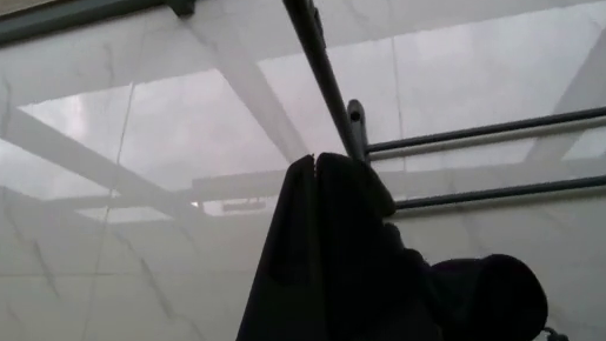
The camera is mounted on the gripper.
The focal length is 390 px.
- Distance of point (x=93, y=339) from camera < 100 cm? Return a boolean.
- true
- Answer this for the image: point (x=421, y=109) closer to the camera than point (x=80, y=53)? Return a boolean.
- true
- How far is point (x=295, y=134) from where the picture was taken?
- Approximately 85.1 cm.
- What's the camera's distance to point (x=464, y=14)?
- That's 84.7 cm.
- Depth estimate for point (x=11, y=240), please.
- Estimated at 92.3 cm.
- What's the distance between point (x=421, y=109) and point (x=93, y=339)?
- The distance is about 85.7 cm.
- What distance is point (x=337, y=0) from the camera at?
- Around 93.8 cm.
